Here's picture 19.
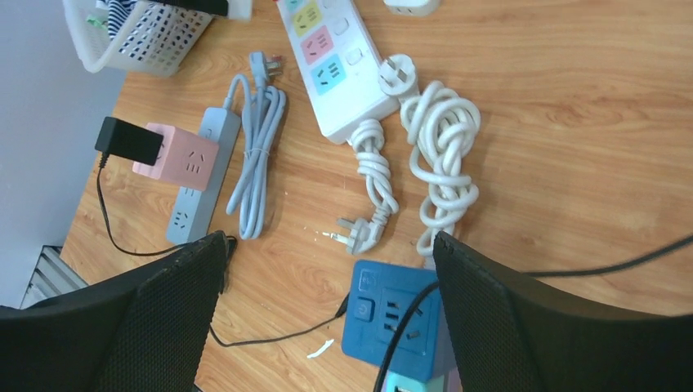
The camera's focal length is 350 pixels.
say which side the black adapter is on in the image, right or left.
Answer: Left
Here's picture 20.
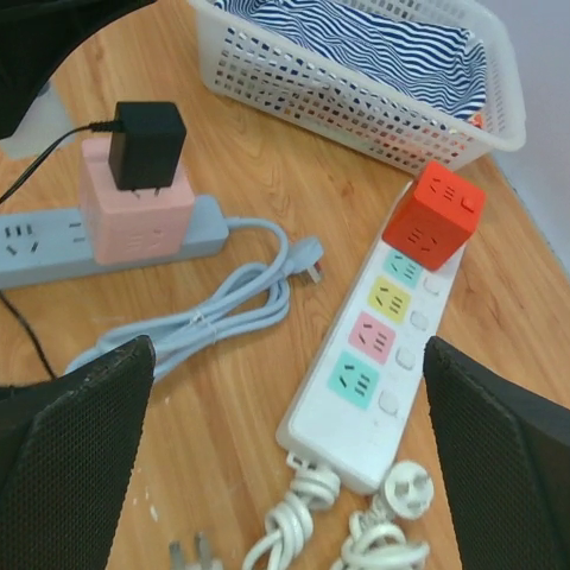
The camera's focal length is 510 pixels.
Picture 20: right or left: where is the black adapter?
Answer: Left
